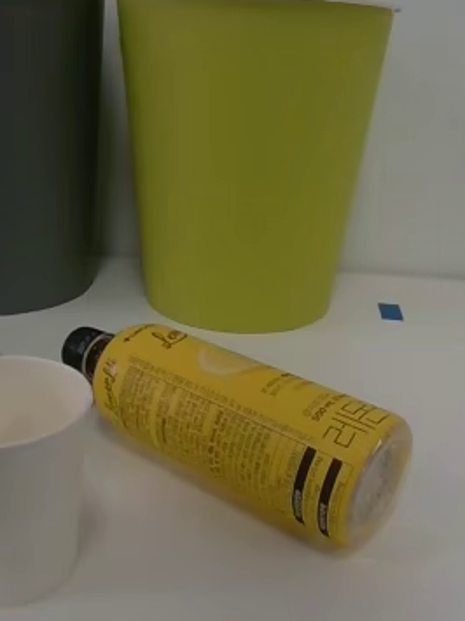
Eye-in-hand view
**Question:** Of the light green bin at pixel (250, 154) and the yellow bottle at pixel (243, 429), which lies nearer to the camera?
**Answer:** yellow bottle

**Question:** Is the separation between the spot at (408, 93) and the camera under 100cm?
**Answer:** yes

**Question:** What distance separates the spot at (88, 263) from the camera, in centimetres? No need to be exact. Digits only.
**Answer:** 60

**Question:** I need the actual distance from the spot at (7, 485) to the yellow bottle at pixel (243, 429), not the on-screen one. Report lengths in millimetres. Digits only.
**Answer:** 111

